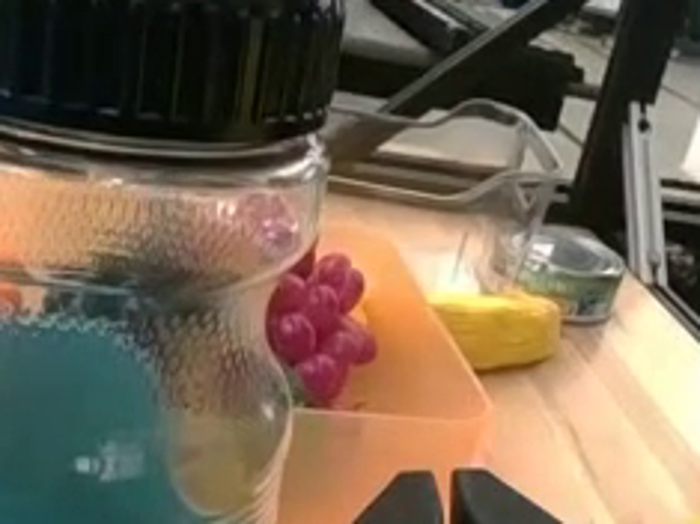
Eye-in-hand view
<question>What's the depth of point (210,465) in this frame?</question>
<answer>15.6 cm.</answer>
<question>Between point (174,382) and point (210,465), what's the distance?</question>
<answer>1.8 cm.</answer>
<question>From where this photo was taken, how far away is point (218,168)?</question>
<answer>13.4 cm.</answer>
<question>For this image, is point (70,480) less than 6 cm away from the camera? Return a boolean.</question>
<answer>False</answer>
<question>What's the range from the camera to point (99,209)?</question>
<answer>12.9 cm.</answer>
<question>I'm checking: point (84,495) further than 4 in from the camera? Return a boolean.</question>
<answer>True</answer>
